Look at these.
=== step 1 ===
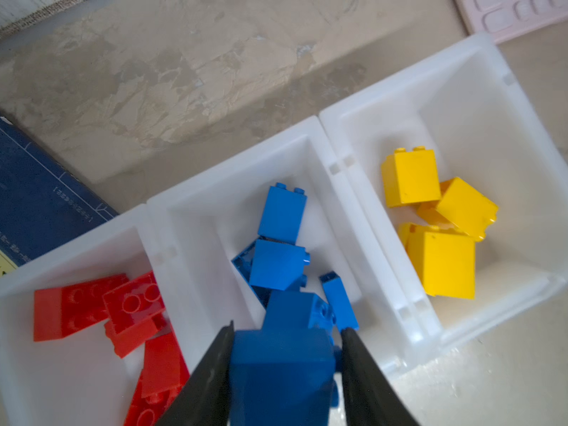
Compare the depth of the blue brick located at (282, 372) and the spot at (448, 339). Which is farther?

spot at (448, 339)

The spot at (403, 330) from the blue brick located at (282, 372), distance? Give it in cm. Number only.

9.1

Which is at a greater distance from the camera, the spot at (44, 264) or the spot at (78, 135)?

spot at (78, 135)

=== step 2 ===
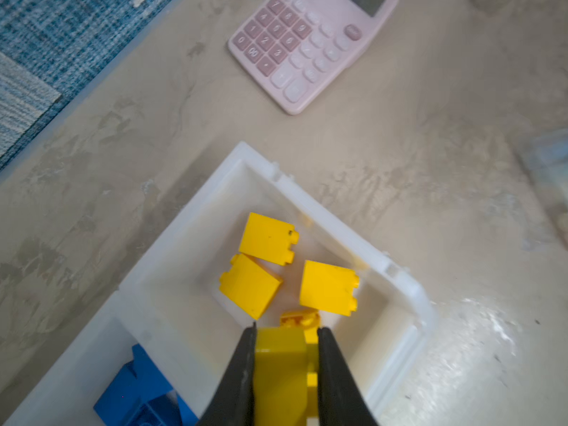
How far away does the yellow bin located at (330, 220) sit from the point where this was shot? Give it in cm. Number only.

14.5

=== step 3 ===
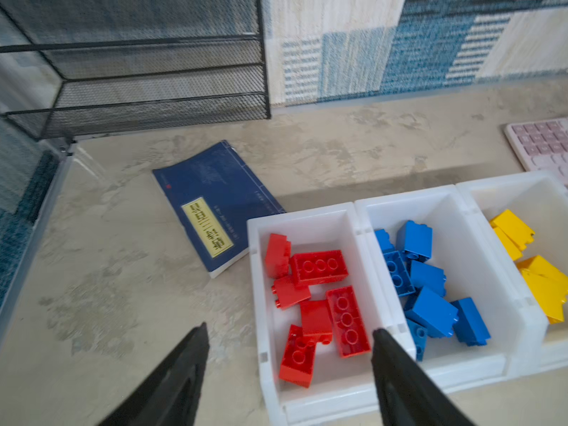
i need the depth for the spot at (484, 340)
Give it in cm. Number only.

23.7

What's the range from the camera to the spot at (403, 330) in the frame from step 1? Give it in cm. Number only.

13.5

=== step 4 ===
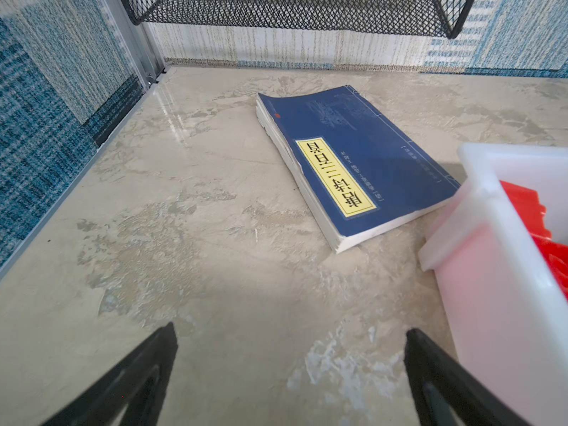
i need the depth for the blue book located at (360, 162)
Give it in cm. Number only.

21.6

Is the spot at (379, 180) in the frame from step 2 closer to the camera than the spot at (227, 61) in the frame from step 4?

Yep

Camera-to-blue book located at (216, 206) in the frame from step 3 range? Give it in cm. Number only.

34.4

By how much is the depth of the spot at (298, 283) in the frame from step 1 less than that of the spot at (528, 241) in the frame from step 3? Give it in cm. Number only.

10.1

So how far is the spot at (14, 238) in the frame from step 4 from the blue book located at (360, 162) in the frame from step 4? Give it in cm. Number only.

30.9

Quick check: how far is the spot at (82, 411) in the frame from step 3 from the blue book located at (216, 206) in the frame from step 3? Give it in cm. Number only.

24.4

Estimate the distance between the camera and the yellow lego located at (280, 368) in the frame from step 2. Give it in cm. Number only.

7.4

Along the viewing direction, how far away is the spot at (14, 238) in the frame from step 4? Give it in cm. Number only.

21.4

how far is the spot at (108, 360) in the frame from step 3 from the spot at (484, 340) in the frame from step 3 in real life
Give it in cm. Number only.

40.2

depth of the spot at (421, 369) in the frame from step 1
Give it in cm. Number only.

20.3

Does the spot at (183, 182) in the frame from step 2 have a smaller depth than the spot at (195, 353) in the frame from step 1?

Nope

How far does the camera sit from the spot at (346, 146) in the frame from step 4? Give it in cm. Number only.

22.9

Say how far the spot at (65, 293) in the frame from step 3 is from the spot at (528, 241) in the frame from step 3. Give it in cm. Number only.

57.7

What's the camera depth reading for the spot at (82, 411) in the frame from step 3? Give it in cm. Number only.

25.8

